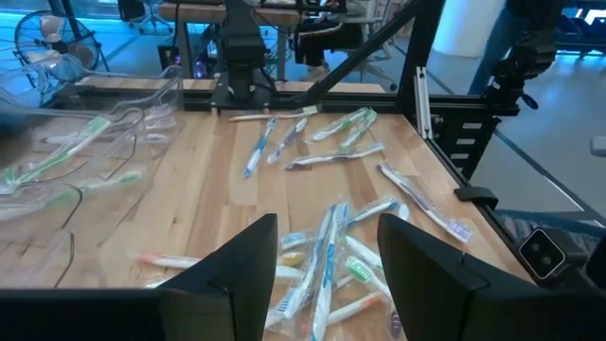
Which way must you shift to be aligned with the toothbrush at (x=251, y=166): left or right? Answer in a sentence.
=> It's left for the toothbrush at (x=251, y=166).
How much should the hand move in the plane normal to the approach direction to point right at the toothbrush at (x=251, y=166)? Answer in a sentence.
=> It's 3.8 inches to the left and 4.0 inches down.
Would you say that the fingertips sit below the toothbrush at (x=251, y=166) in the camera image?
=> Yes.
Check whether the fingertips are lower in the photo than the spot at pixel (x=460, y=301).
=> No.
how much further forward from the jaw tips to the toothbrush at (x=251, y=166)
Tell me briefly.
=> Approx. 14.5 inches.
